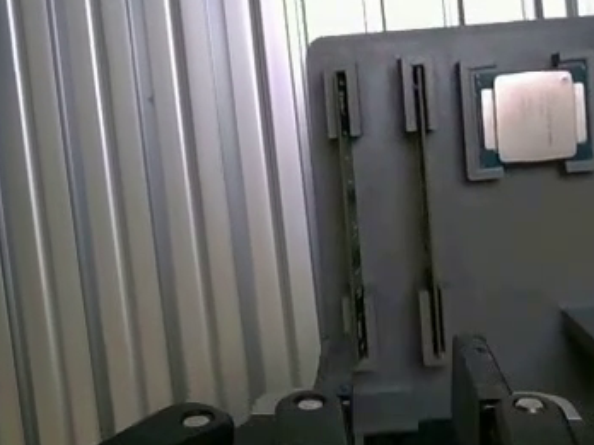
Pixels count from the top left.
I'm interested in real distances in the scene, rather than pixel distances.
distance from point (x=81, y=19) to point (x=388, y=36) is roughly 155 mm
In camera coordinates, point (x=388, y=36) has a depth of 320 mm.
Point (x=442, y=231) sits 329 mm from the camera.
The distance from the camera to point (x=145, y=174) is 347 mm.
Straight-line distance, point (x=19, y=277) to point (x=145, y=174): 84 mm.
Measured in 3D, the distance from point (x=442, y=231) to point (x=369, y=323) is 58 mm.
